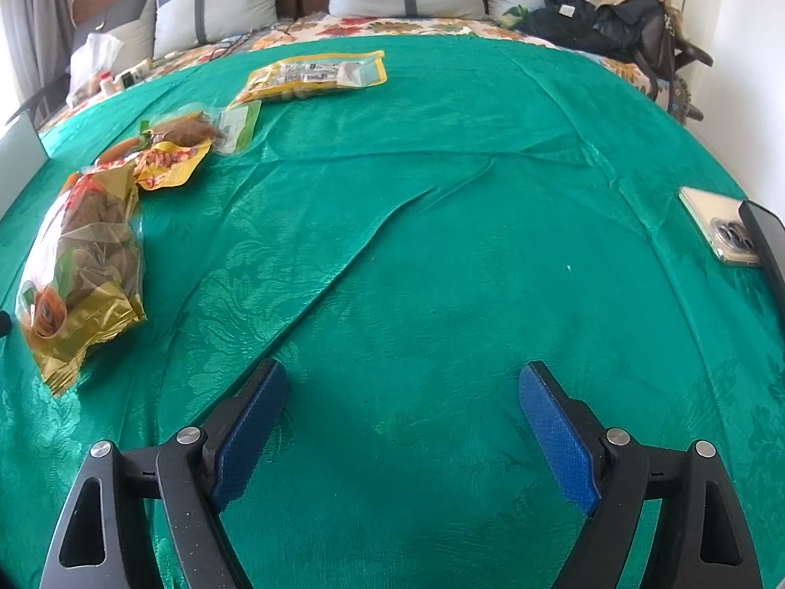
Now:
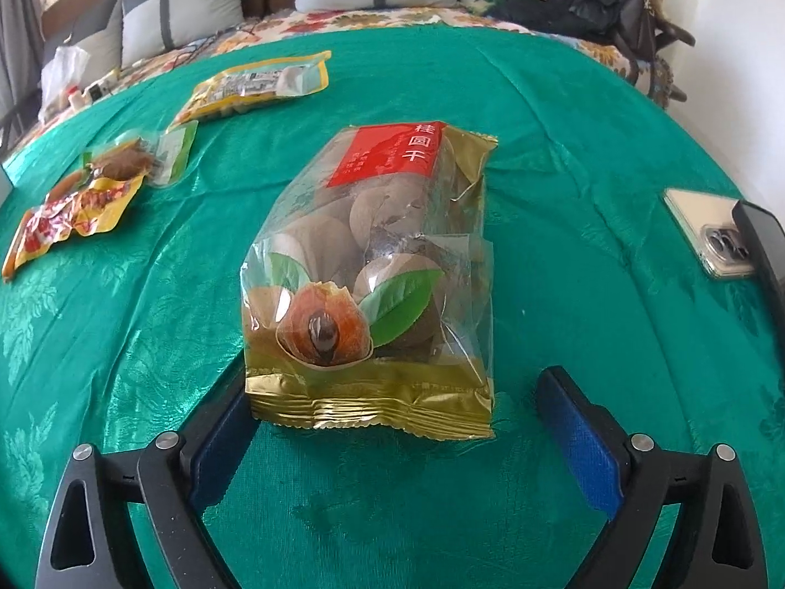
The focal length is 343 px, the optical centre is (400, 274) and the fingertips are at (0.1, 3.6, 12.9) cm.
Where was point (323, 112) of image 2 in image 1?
[382, 103]
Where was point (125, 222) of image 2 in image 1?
[193, 181]
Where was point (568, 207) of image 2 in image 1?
[599, 194]
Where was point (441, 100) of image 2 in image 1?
[487, 102]
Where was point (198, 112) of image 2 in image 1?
[260, 93]
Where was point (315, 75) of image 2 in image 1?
[373, 70]
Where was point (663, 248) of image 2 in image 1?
[679, 234]
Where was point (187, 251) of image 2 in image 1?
[264, 206]
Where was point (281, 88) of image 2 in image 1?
[342, 79]
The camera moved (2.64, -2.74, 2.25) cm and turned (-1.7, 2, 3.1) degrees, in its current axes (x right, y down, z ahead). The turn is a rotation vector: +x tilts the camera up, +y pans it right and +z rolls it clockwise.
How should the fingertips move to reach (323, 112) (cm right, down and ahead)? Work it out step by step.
Match in image 1: (382, 103)
Lens distortion: too large to triangulate
Depth by eye ≈ 23.6 cm
Right of the camera ≈ -5.9 cm
Down from the camera ≈ -12.3 cm
Offset = (right, down, depth) − fingertips = (-5.9, -12.3, 23.6) − (0.1, 3.6, 12.9) = (-6.0, -15.9, 10.7) cm
Between the fingers? no
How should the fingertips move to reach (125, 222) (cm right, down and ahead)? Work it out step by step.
Match in image 1: (193, 181)
Lens distortion: too large to triangulate
Depth by eye ≈ 17.2 cm
Right of the camera ≈ -18.4 cm
Down from the camera ≈ -3.5 cm
Offset = (right, down, depth) − fingertips = (-18.4, -3.5, 17.2) − (0.1, 3.6, 12.9) = (-18.5, -7.1, 4.3) cm
Between the fingers? no
